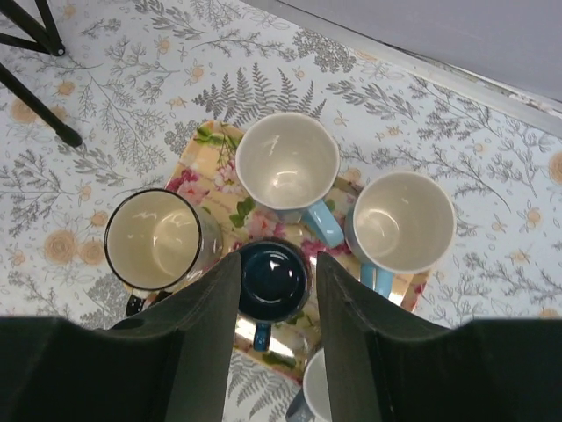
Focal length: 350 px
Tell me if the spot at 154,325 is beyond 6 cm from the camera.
yes
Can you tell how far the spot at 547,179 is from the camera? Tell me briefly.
The camera is separated from the spot at 547,179 by 37.5 cm.
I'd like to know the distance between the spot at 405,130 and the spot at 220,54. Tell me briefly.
The spot at 405,130 and the spot at 220,54 sit about 23.9 cm from each other.
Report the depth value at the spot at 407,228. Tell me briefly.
In camera coordinates, the spot at 407,228 has a depth of 35.2 cm.
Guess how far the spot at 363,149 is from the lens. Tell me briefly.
The depth of the spot at 363,149 is 39.2 cm.
